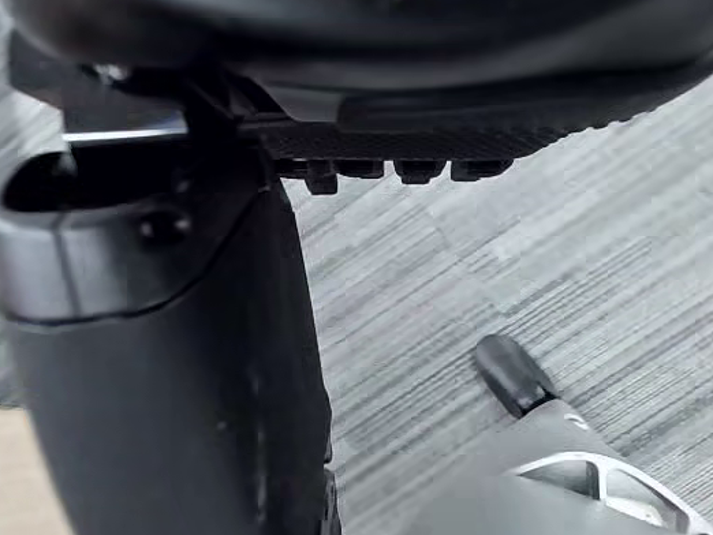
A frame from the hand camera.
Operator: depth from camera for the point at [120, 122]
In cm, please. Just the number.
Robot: 5.1
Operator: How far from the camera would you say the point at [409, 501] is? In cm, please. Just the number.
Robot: 55.8
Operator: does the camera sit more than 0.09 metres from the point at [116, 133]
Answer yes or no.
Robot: No
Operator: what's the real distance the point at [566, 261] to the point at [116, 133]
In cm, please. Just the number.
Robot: 60.9
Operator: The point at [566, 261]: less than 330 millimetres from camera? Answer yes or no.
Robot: No
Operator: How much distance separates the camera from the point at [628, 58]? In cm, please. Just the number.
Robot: 4.6
